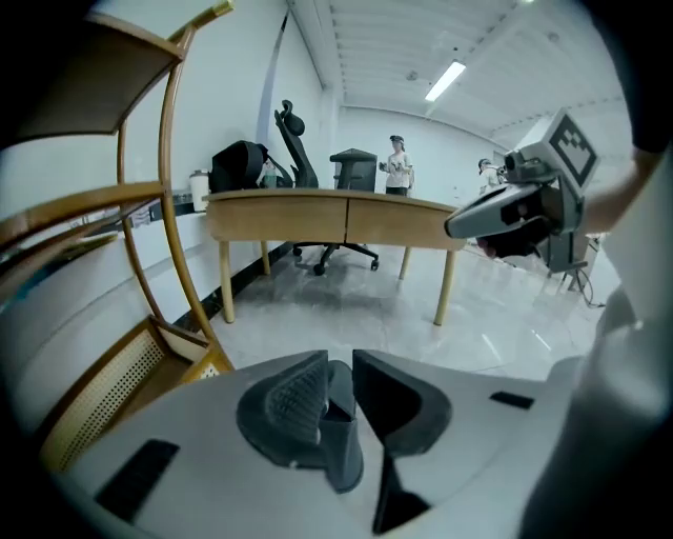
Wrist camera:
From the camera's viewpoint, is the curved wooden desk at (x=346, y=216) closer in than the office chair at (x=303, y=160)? Yes.
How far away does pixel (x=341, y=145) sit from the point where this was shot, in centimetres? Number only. 284
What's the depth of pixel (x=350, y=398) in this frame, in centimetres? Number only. 28
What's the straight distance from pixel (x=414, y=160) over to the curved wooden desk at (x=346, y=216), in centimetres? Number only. 377
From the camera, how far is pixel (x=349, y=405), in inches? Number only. 10
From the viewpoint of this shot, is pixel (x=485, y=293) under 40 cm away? No.
